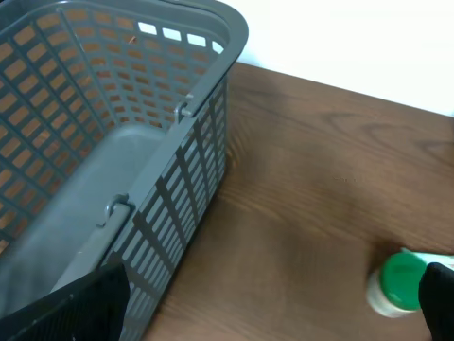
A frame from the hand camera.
The along-axis distance from the fingertips to the large grey basket at pixel (185, 114) works out to 17.6 centimeters.
